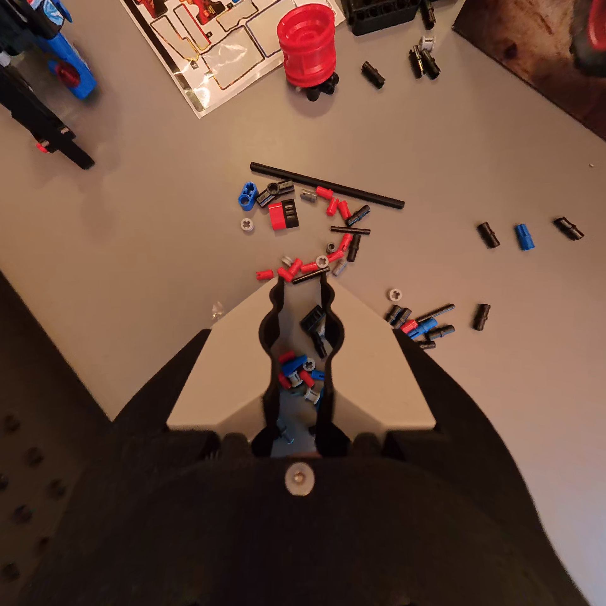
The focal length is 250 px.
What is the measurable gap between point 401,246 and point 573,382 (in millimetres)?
130

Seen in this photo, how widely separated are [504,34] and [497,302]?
0.149 meters

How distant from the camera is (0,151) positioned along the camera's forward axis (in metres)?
0.159

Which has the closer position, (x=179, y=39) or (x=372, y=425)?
(x=372, y=425)

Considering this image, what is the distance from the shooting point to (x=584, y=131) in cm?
15.2

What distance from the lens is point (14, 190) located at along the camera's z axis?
0.159 metres

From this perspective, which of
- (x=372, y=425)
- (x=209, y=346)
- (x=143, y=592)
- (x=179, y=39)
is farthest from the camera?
(x=179, y=39)

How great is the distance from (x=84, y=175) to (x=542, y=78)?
0.278m

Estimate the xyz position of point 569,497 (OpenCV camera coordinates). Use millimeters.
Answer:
(158, 116, 151)

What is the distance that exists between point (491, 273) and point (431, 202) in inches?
2.19

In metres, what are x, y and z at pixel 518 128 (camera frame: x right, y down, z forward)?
(0.130, -0.105, 0.154)

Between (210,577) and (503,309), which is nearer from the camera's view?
(210,577)

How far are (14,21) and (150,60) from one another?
0.059 metres

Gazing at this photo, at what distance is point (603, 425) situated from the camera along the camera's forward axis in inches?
5.95

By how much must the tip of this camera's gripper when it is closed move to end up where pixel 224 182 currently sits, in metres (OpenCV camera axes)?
(-0.049, -0.059, 0.005)

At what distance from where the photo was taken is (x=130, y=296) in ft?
0.517

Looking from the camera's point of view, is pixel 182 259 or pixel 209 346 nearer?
pixel 209 346

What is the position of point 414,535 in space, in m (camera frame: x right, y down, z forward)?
(0.019, 0.039, 0.043)

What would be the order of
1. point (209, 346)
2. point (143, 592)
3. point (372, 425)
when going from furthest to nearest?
point (209, 346) → point (372, 425) → point (143, 592)

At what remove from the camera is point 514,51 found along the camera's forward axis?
14.4cm

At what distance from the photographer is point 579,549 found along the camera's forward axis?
15.1cm

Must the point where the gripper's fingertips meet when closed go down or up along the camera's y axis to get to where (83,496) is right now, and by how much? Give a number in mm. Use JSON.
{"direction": "down", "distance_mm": 53}

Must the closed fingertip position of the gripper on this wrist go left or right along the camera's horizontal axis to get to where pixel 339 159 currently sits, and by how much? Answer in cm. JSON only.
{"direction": "right", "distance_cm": 2.2}

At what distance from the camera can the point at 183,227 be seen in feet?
0.516

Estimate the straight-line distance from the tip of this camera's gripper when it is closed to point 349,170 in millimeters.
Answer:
72

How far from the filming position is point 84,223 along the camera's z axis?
6.22 inches

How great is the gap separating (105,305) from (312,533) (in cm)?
17.3
